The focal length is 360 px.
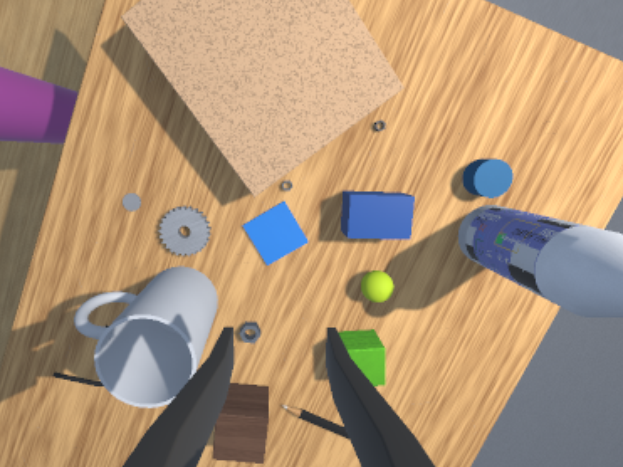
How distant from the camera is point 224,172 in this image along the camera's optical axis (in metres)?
0.350

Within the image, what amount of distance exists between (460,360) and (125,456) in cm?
39.2

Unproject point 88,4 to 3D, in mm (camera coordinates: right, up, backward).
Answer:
(-478, 490, -710)

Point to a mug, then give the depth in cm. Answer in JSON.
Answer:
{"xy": [150, 346], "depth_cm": 33.4}

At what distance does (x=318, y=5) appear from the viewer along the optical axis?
28.4cm

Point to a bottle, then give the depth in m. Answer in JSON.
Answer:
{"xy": [580, 267], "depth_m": 0.256}

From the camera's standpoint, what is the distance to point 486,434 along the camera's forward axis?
1.470ft

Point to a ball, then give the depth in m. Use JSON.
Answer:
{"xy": [376, 286], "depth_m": 0.361}

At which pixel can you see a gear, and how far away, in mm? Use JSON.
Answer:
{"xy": [175, 234], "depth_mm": 347}

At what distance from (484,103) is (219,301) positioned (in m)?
0.327

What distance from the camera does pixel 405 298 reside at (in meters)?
0.401

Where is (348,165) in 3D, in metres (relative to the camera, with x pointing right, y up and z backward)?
(0.034, 0.068, -0.363)

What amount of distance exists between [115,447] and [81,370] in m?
0.101

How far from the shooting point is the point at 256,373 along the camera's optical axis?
40.0 cm

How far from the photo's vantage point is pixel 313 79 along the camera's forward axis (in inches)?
11.65

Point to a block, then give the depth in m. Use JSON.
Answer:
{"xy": [376, 215], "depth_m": 0.342}

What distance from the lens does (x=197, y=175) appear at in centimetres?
34.7

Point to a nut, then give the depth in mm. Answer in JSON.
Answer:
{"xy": [247, 336], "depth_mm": 385}

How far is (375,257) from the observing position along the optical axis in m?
0.387
